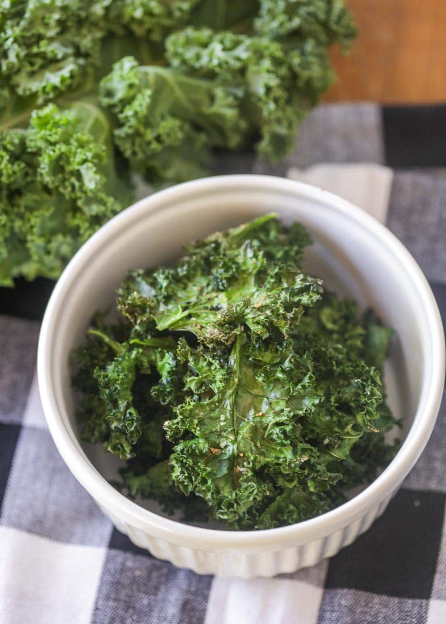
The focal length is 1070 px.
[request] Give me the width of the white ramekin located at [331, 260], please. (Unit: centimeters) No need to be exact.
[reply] 11 centimeters, roughly.
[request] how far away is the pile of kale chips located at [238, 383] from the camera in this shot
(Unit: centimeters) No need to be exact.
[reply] About 26 centimeters.
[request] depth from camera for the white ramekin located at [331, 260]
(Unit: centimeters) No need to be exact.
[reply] It's about 31 centimeters away.
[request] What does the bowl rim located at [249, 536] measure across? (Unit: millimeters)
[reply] Roughly 100 millimeters.
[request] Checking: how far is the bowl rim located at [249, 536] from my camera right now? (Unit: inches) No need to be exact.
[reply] 10 inches or so.
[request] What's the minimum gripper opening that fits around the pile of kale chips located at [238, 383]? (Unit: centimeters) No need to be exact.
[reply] It measures about 8 centimeters.
